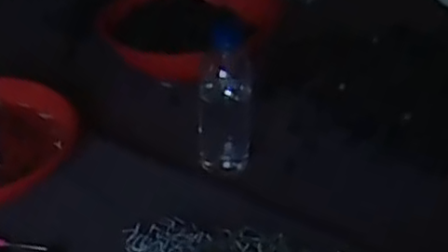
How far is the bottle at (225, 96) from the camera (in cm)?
75.4
